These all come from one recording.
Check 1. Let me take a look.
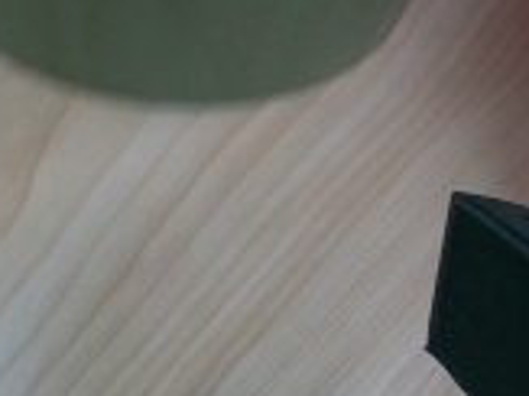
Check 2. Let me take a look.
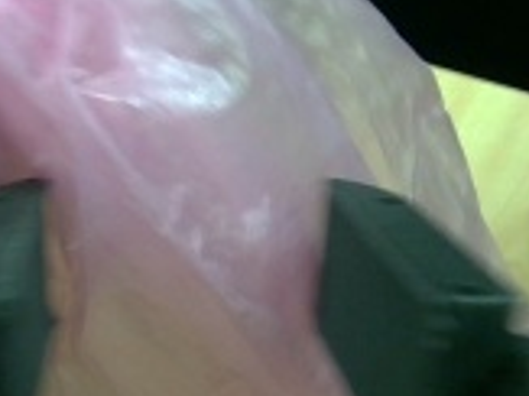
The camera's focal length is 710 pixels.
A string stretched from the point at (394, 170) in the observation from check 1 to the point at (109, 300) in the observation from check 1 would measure 87mm.
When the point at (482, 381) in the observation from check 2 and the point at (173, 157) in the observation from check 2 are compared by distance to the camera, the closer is the point at (482, 381) in the observation from check 2.
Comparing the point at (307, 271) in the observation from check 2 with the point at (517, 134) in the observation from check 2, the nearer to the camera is the point at (307, 271) in the observation from check 2.
